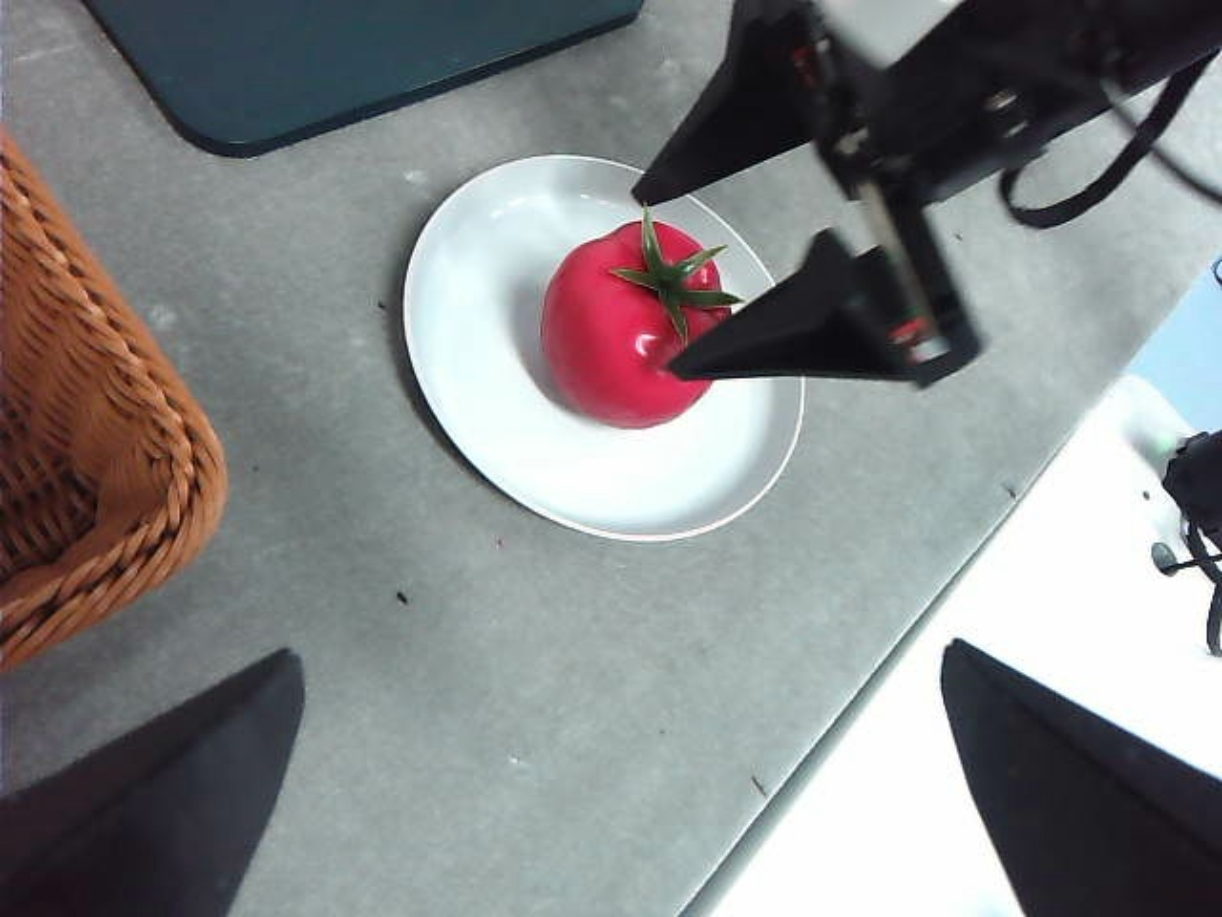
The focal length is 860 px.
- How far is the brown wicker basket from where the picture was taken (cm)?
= 26.9
